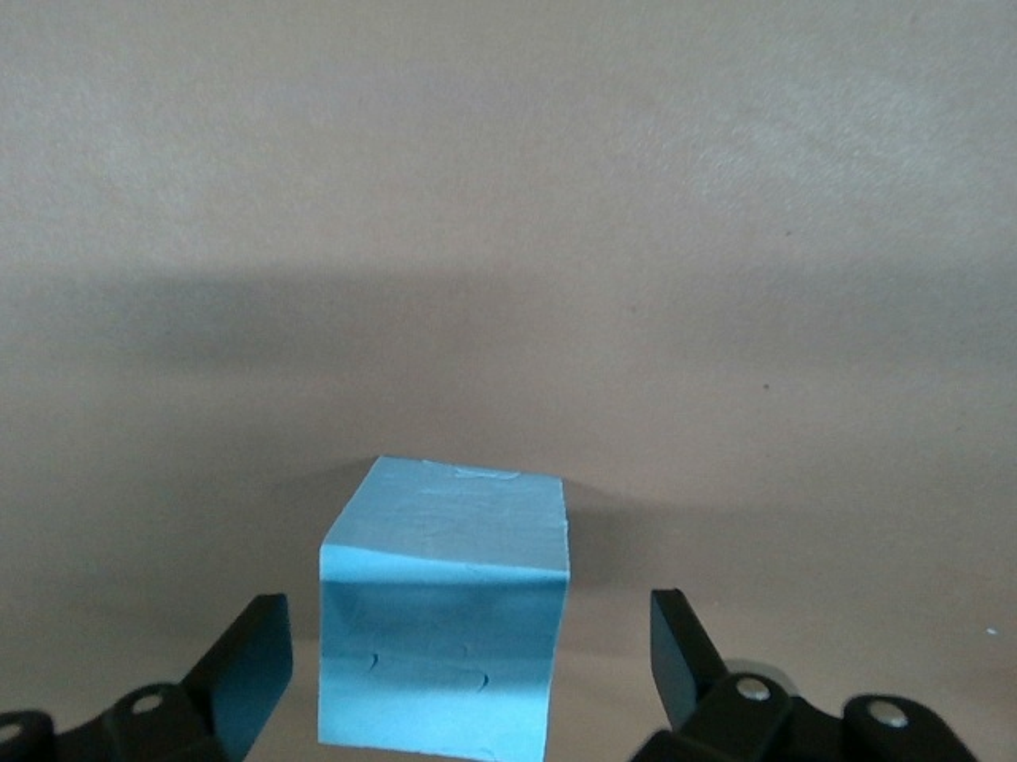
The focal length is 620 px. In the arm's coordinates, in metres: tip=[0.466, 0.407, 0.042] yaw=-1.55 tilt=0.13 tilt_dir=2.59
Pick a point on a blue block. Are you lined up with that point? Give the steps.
Blue block: pixel (447, 556)
Spot straight below the gripper: (471, 607)
Gap right in the image: about -0.004 m
Gap up in the image: about 0.022 m
Image right, in the arm's axes = (cos(yaw), sin(yaw)) = (cos(-1.55), sin(-1.55)) = (0.021, -1.000)
Image up, in the arm's axes = (-sin(yaw), cos(yaw)) = (1.000, 0.021)
Move = gap right * image right + gap up * image up = -0.004 * (0.021, -1.000) + 0.022 * (1.000, 0.021) = (0.022, 0.004) m
Goal = tip + move = (0.466, 0.407) + (0.022, 0.004) = (0.488, 0.411) m
Distance to move = sqrt(0.022^2 + 0.004^2) = 0.022 m
Lined up (within 0.02 m)? 0.022 >= 0.02, so no
